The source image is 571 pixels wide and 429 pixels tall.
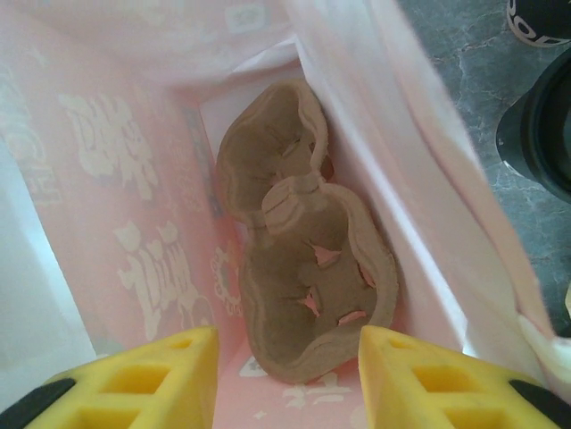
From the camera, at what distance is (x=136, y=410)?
5.7cm

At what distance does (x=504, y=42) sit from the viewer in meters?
0.263

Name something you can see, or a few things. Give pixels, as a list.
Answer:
- brown pulp cup carrier (303, 278)

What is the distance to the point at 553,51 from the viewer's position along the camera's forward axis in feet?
0.840

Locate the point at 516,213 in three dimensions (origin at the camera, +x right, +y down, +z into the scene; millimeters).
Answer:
(182, 1, 277)

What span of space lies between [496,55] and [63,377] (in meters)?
0.322

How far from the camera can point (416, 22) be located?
0.278m

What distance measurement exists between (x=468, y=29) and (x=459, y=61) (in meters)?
0.024

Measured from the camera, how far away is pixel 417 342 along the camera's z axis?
0.263ft

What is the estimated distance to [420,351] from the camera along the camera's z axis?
7.5cm

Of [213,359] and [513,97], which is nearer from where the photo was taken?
[213,359]

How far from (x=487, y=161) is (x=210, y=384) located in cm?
27.5

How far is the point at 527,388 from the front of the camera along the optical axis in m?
0.062

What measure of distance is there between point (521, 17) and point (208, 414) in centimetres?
30.9

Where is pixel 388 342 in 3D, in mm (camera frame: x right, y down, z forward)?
(23, 30, 80)

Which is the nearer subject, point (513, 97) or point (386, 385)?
point (386, 385)

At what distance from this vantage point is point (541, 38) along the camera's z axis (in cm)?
24.6
